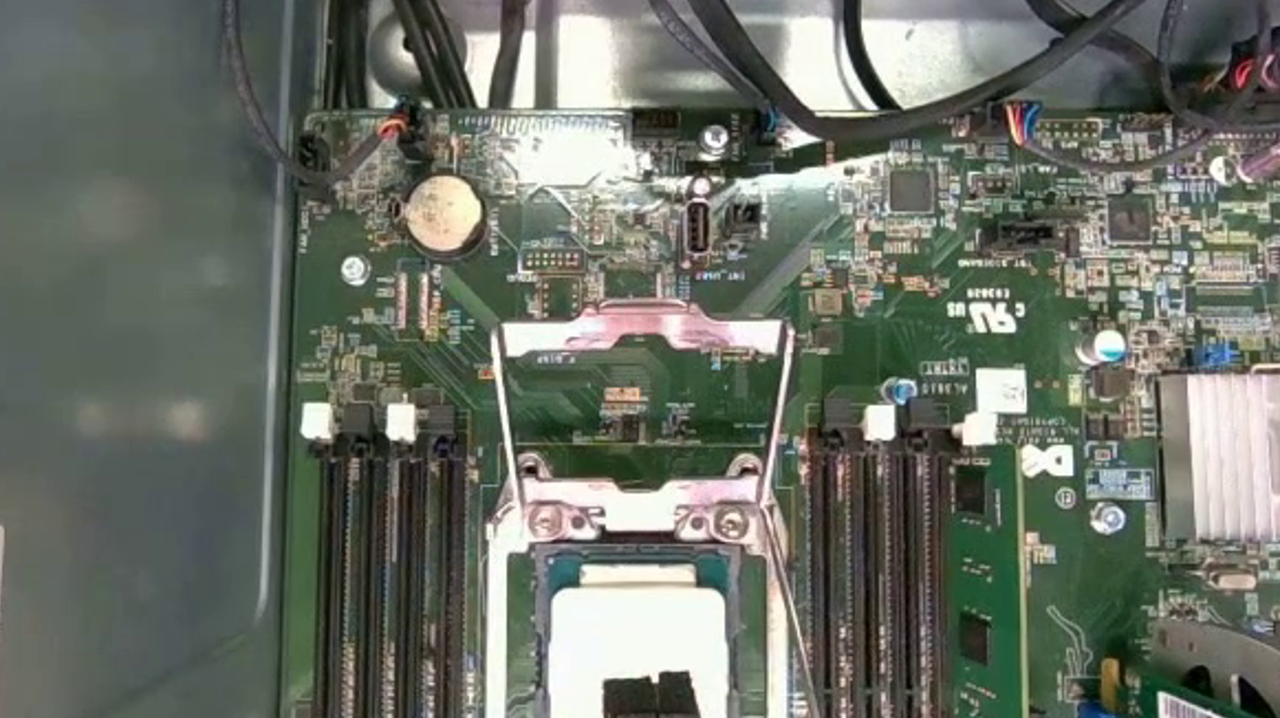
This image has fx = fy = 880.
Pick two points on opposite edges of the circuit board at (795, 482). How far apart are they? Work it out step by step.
Actual span ≈ 22.4 cm
Edge pixels: (290, 469), (1160, 493)
Span in the image = sqrt((1160 - 290)^2 + (493 - 469)^2) = 870 px
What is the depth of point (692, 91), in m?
0.248
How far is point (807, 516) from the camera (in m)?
0.222
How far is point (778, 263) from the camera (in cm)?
23.0
